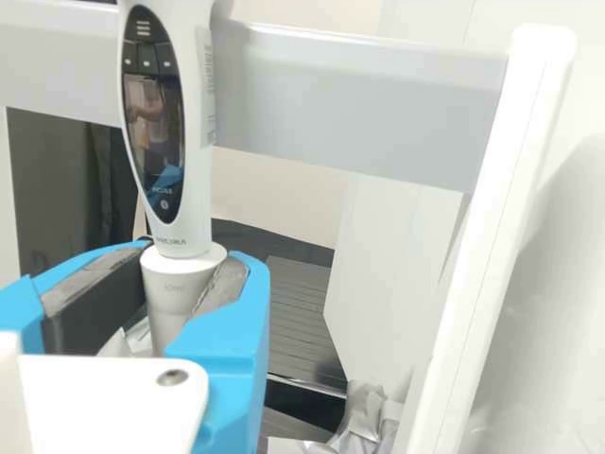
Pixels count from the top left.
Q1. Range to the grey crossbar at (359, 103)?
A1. 16.1 cm

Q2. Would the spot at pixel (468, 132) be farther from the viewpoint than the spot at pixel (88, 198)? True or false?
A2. false

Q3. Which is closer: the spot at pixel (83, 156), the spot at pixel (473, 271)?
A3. the spot at pixel (473, 271)

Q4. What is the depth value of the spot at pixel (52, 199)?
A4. 103.8 cm

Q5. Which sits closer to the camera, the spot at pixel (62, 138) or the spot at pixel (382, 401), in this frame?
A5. the spot at pixel (382, 401)

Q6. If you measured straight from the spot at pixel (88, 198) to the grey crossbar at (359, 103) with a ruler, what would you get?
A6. 115.1 cm

